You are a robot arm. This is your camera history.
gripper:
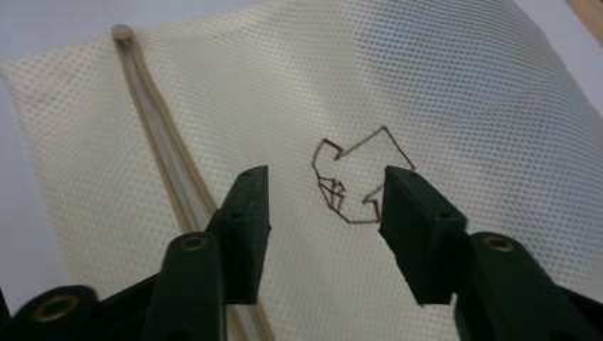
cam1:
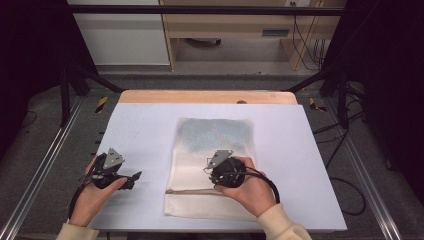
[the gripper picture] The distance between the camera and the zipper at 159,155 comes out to 18 cm.
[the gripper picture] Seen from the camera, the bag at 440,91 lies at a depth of 20 cm.
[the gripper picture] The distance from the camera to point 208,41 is 21 cm.
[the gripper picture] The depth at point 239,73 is 21 cm.
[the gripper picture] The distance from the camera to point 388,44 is 21 cm.
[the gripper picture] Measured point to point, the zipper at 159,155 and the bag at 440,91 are 18 cm apart.
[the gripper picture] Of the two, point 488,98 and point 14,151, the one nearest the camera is point 14,151.
